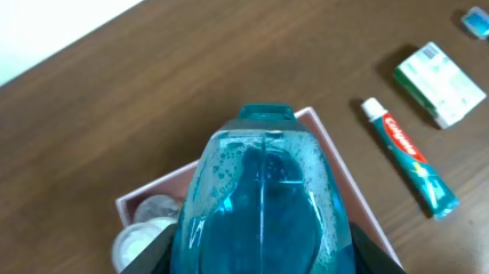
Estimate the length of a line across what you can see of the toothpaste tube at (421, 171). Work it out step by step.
Real size ≈ 14.5 cm
Endpoints: (370, 98), (449, 212)
Size in pixels = √((449 - 370)² + (212 - 98)²) = 139 px
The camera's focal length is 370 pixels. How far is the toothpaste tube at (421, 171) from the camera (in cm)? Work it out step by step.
Depth = focal length × real size / size in pixels = 370 × 14.5 / 139 = 38.6 cm
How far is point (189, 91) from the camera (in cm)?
44.6
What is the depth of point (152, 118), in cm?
43.8
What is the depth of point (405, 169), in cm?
39.9
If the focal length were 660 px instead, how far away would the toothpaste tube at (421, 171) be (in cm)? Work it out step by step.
Depth = focal length × real size / size in pixels = 660 × 14.5 / 139 = 68.8 cm
